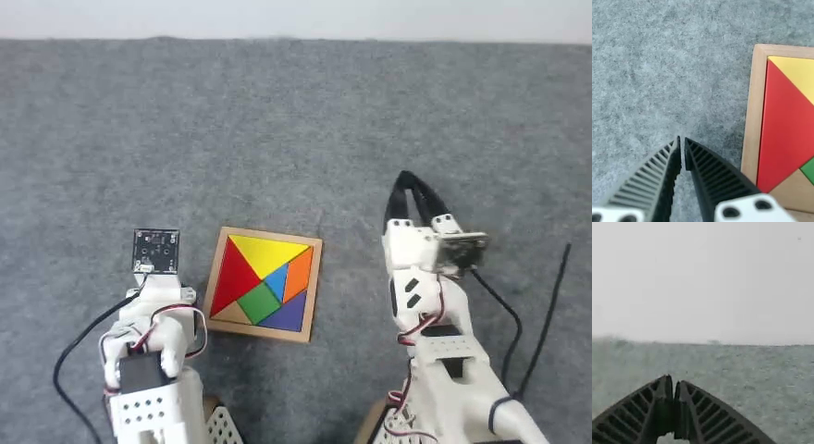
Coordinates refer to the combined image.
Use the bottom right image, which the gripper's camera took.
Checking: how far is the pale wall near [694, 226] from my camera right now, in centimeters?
39.4 cm

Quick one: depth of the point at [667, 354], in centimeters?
41.7 cm

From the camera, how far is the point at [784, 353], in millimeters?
416 mm

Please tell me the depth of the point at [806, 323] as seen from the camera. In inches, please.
16.9 in

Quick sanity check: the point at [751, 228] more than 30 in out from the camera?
no

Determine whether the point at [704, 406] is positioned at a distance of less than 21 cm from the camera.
yes

